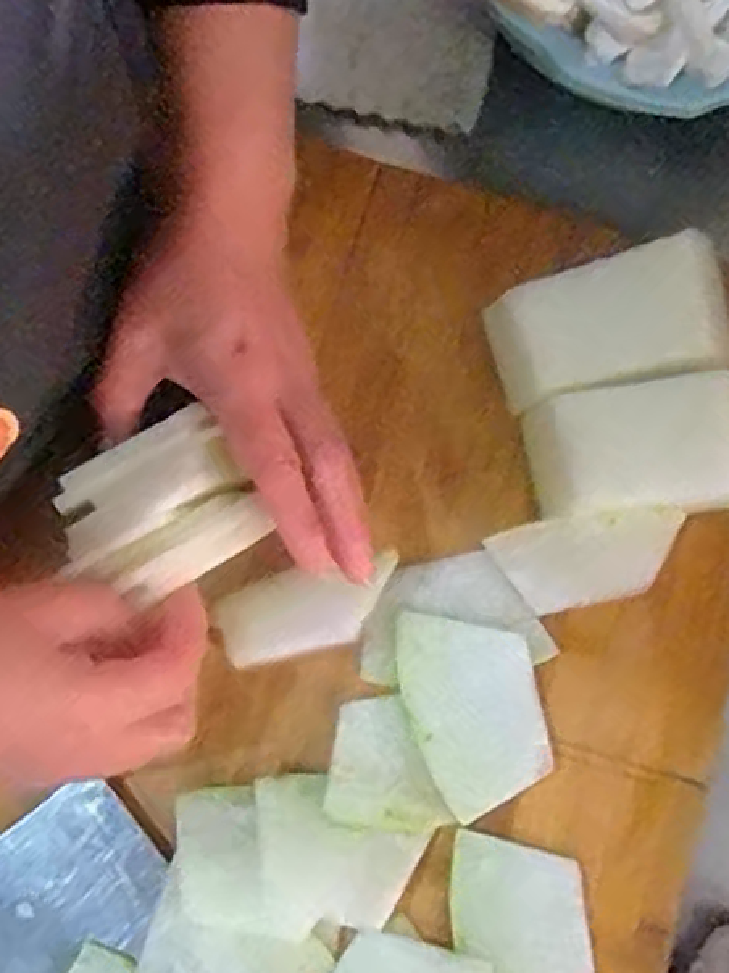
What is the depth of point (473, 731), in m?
0.379
